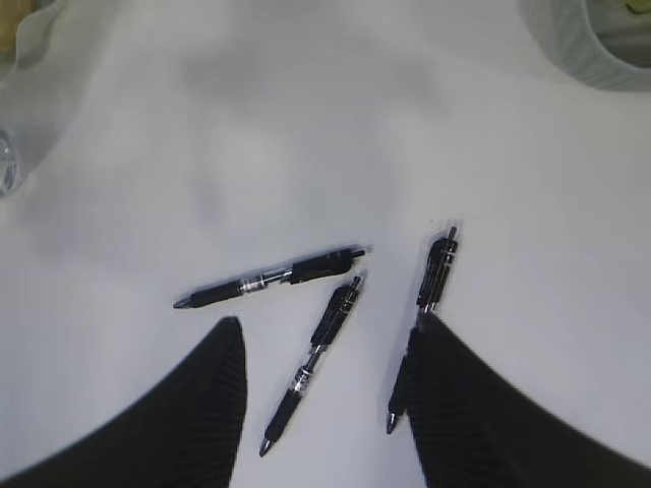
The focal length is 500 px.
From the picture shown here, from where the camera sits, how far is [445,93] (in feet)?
1.103

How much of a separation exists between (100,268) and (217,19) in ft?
0.691

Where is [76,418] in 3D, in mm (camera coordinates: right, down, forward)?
(-200, 155, 402)

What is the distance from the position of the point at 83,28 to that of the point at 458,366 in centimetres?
40.9

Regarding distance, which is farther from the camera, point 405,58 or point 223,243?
point 223,243

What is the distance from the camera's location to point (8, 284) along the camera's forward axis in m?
0.412

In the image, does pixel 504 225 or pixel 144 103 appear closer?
pixel 504 225

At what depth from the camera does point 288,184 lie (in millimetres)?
361

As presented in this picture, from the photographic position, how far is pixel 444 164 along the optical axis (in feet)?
1.108

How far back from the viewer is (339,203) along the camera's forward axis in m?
0.354

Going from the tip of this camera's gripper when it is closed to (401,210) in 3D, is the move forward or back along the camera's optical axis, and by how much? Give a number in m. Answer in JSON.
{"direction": "forward", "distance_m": 0.224}

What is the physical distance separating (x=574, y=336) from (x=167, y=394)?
307 mm

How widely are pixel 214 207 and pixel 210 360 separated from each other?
0.949 feet

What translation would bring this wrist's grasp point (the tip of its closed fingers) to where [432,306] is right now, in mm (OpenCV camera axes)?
(72, 30, 213)

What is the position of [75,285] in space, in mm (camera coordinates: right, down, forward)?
(-199, 48, 399)

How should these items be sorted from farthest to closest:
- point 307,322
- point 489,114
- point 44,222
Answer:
point 44,222 > point 307,322 > point 489,114

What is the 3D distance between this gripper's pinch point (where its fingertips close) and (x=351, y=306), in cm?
22.9

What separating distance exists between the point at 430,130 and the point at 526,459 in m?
0.293

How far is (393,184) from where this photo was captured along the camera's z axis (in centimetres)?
34.5

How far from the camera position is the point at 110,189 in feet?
1.282

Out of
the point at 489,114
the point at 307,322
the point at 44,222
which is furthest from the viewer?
the point at 44,222

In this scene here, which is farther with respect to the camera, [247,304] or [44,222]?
[44,222]

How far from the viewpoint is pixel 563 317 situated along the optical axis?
1.066 feet

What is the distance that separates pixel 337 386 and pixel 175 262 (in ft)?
0.499

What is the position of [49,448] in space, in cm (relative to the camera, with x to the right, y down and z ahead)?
(-22.6, 18.3, 40.9)

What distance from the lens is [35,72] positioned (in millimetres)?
401

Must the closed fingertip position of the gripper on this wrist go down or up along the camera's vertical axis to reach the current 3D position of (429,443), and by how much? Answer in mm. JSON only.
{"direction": "down", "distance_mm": 19}
